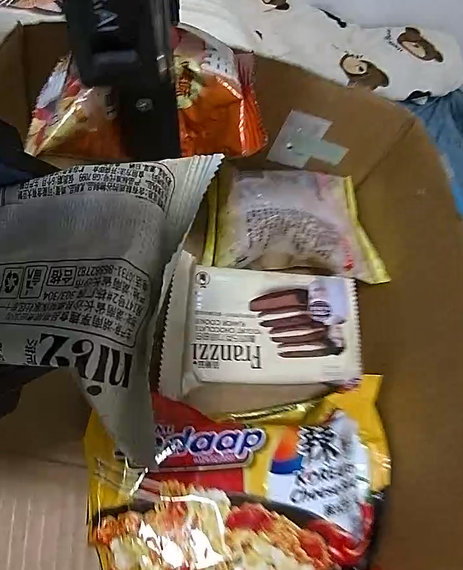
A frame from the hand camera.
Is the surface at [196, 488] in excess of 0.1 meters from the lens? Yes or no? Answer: yes
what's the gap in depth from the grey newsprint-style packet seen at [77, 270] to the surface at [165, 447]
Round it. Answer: 0.09 meters
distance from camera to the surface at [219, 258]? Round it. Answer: 0.22 meters
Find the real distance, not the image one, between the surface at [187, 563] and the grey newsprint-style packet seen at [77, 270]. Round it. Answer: 0.15 meters
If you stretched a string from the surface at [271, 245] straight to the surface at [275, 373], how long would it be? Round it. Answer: 0.07 meters
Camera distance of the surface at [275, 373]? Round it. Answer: 0.20 meters
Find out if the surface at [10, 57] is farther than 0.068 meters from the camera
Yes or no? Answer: yes
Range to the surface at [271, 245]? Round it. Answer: 0.23 meters
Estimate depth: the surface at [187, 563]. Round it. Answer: 0.14 meters
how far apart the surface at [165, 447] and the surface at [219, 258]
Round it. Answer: 0.11 meters
